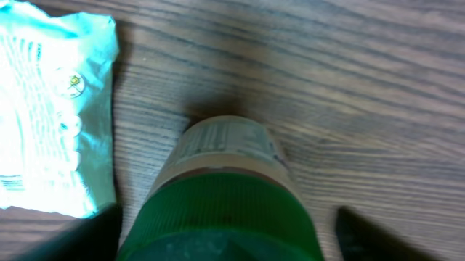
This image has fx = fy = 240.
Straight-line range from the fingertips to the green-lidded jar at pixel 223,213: 4 cm.
